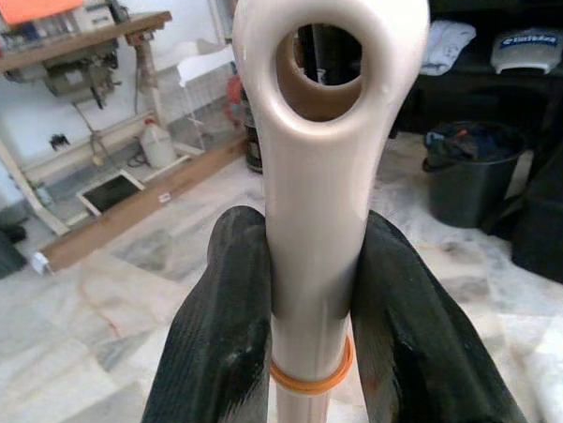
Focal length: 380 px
[INFO] the spot at (318, 324) or the spot at (327, 170) nearer camera: the spot at (327, 170)
[INFO] the spot at (295, 420)/the cream broom handle at (314, 219) closer to camera: the cream broom handle at (314, 219)
[INFO] the spot at (497, 265) range from camera: 1082 millimetres
